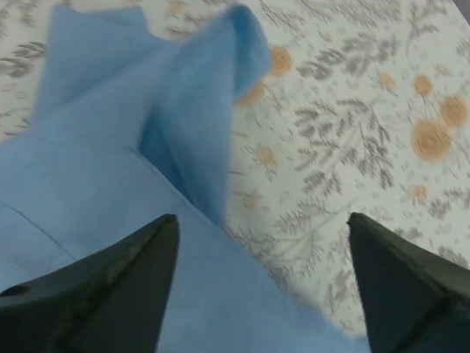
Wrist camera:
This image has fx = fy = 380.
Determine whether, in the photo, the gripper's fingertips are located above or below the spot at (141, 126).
In the photo, the gripper's fingertips are below the spot at (141, 126).
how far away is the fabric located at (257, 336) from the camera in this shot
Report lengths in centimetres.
It's about 28.2 cm away.
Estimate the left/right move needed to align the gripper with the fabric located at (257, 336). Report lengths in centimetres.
It comes to 0.5 cm to the left.
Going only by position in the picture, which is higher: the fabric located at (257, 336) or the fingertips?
In the picture, the fingertips appear higher than the fabric located at (257, 336).
